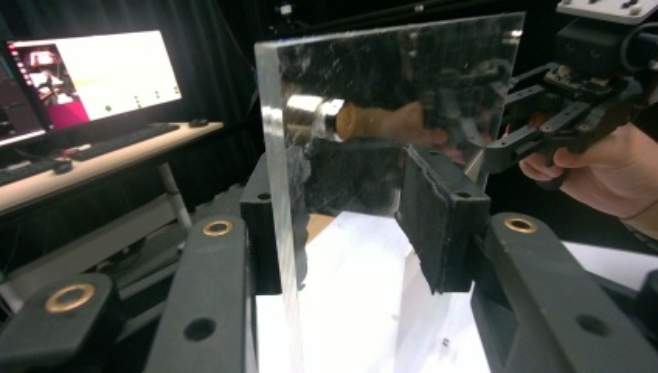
- sensor-to-lit monitor at 100,76 distance: 146.2 cm
- lens-to-surface at 55,154 distance: 140.6 cm
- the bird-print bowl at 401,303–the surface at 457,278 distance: not visible
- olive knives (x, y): not in view
